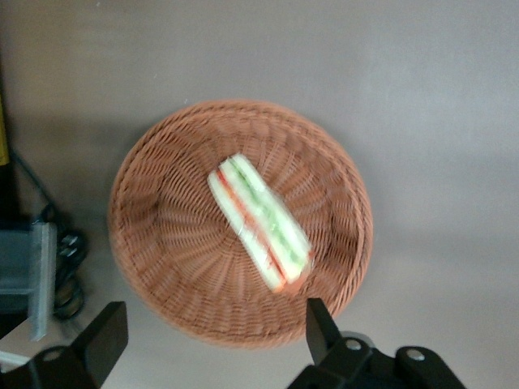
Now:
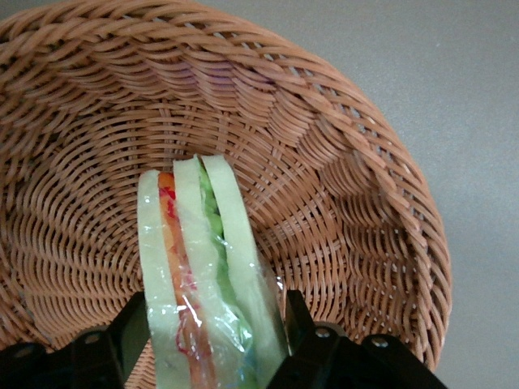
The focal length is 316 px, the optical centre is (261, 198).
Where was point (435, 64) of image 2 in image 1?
[320, 71]
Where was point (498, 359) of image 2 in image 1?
[433, 206]
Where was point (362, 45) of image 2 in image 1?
[283, 77]
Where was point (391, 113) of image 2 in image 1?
[311, 102]
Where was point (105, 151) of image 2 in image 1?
[188, 173]
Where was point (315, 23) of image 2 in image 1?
[258, 77]
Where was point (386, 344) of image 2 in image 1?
on the gripper
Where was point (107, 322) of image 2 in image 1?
[217, 259]
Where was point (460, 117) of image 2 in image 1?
[345, 89]
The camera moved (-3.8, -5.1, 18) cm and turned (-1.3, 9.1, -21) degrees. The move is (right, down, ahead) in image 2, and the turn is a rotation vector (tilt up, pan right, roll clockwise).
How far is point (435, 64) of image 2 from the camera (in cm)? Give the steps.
In image 1: (320, 71)
Lens distortion: small
With the camera's turn undone = (320, 71) rotated by (1.3, -9.1, 21) degrees = (312, 87)
Disparity in x = 312 − 435 = -123 px
Pixels from centre = 312 − 261 = 51 px
Depth = (focal length × move right − pixels from centre × move ahead) / disparity = (316 × (-3.8) − 51 × 18) / (-123) = (-1200.8 − 918) / (-123) = -2118.8 / (-123) = 17.2 cm
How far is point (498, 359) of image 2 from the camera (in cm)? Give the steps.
In image 1: (433, 206)
Lens distortion: small
With the camera's turn undone = (433, 206) rotated by (1.3, -9.1, 21) degrees = (362, 247)
Disparity in x = 362 − 498 = -136 px
Pixels from centre = 362 − 261 = 101 px
Depth = (focal length × move right − pixels from centre × move ahead) / disparity = (316 × (-3.8) − 101 × 18) / (-136) = (-1200.8 − 1818) / (-136) = -3018.8 / (-136) = 22.2 cm
